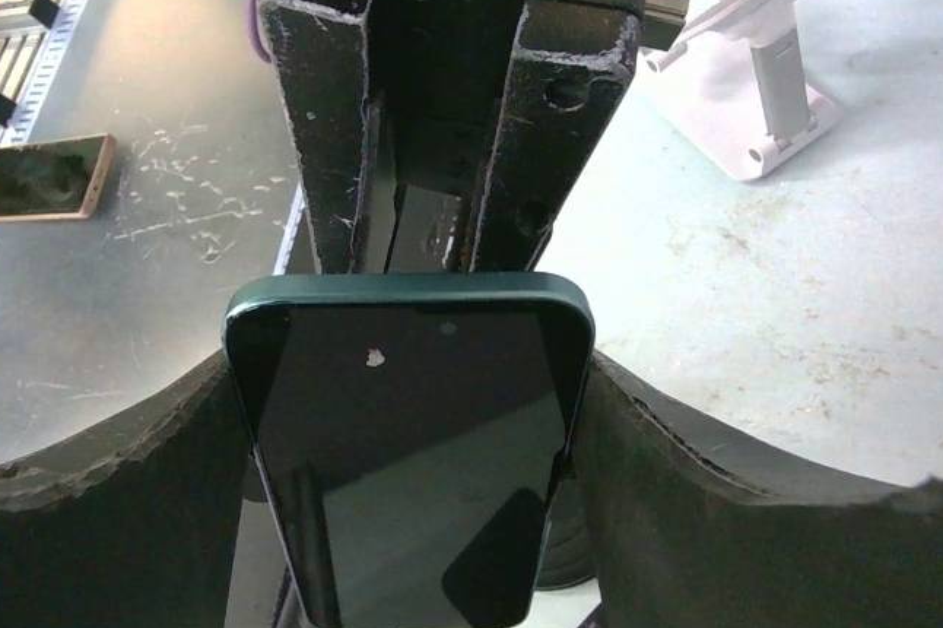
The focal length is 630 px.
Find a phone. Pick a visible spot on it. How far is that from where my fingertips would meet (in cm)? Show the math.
Where the fingertips would meet: at (414, 360), depth ≈ 14.9 cm
Phone: at (409, 374), depth ≈ 12.1 cm
Forward = object depth - fingertip depth = 12.1 - 14.9 = -2.8 cm
Right of the fingertips ≈ -0.1 cm
Down from the fingertips ≈ -0.1 cm
Straight-line distance = sqrt(forward^2 + right^2 + down^2) = sqrt((-2.8)^2 + (-0.1)^2 + (-0.1)^2) = 2.8 cm
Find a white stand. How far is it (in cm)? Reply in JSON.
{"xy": [727, 86], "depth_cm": 36.4}
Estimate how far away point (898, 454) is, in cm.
28.6
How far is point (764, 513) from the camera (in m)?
0.064
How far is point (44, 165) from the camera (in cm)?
57.1
